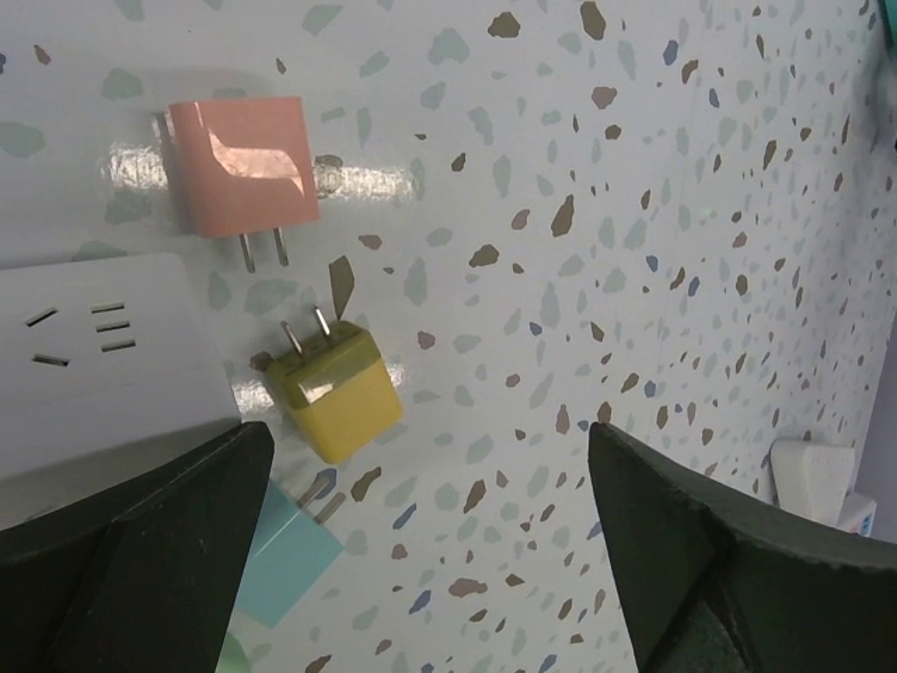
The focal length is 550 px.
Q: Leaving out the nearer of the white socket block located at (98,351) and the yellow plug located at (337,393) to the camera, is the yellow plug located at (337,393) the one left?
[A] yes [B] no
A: [A]
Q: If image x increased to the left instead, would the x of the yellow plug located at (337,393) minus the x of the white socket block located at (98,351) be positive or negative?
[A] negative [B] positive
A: [A]
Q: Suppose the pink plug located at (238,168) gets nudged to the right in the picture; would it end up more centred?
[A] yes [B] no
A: [A]
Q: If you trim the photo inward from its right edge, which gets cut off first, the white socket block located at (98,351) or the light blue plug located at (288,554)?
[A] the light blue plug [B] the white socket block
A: [A]
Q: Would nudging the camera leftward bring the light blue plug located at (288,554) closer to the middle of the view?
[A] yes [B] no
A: [A]
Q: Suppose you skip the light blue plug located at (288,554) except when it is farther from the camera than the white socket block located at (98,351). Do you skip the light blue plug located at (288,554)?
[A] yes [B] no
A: [B]
